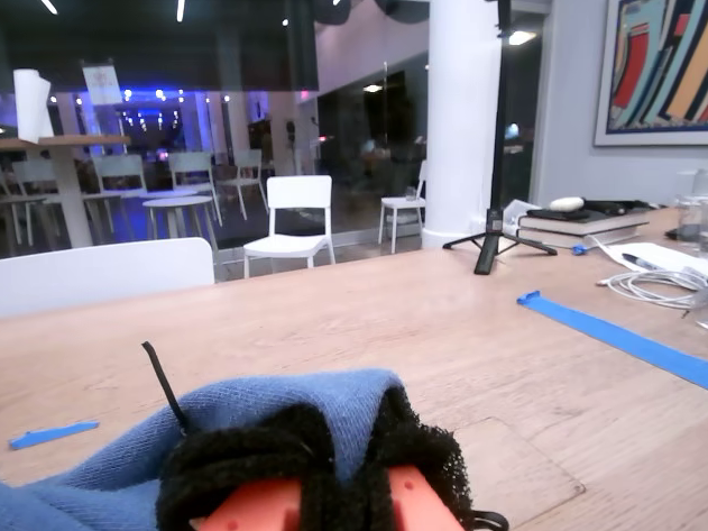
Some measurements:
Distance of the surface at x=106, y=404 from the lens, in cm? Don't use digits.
thirty-two centimetres
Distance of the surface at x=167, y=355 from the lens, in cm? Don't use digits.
forty centimetres
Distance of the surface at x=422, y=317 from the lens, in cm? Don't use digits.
forty-seven centimetres
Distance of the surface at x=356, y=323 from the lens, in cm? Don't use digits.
forty-six centimetres
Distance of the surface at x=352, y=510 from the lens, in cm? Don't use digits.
seven centimetres
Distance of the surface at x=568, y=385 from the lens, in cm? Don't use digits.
thirty-three centimetres
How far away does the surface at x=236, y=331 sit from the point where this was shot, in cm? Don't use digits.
forty-five centimetres
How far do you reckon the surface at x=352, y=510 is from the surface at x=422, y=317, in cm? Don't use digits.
forty-one centimetres
